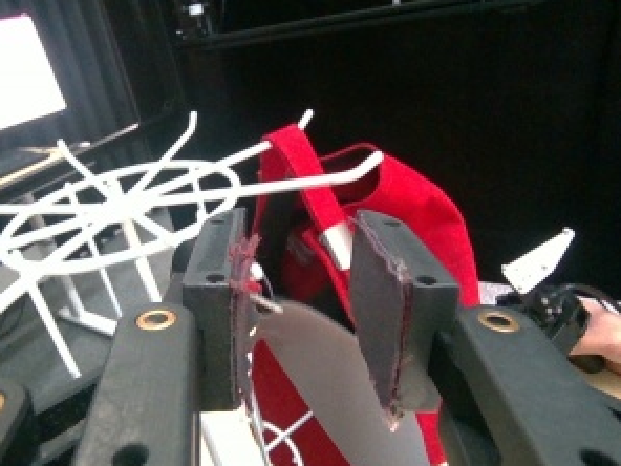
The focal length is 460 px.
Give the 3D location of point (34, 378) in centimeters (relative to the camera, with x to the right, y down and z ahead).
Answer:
(-102.5, 54.4, 158.2)

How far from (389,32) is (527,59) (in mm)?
343

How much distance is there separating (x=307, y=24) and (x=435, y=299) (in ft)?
4.37

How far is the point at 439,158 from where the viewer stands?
1.35 metres

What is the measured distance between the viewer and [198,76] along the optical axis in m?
1.57

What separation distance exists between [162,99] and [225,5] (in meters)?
0.37

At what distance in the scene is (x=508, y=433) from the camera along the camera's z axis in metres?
0.06

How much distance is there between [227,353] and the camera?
7.9 cm

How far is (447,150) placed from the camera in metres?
1.33

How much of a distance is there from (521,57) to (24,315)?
2153 millimetres

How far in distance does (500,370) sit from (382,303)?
0.03 meters

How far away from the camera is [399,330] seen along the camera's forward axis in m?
0.08

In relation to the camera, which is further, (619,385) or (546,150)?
(546,150)

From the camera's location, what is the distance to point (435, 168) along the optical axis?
1376mm

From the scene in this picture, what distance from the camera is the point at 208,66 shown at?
1.53 m

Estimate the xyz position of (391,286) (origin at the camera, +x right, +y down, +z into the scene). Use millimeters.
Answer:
(14, 10, 85)

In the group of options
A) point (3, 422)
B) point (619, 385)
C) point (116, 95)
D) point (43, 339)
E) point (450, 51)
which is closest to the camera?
point (3, 422)

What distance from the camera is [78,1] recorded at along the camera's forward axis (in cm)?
214.2

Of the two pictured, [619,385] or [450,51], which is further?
[450,51]

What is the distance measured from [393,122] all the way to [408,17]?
29.4 cm

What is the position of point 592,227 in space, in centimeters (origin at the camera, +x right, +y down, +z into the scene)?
(72.3, -1.3, 126.1)

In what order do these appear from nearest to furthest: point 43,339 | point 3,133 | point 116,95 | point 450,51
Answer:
point 450,51
point 3,133
point 43,339
point 116,95

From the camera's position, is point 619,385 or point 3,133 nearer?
point 619,385
